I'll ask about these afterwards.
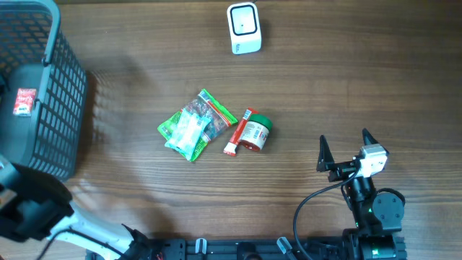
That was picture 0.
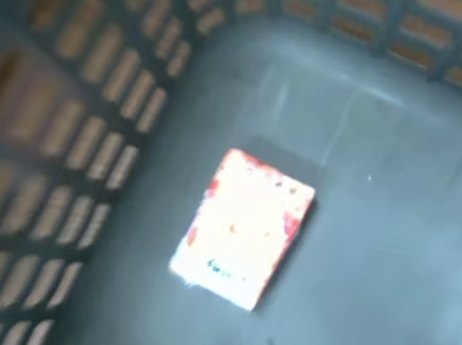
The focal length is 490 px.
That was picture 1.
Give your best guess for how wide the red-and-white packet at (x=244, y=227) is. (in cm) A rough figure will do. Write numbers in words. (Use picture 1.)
five centimetres

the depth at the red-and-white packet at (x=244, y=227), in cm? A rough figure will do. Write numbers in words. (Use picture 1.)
twenty-four centimetres

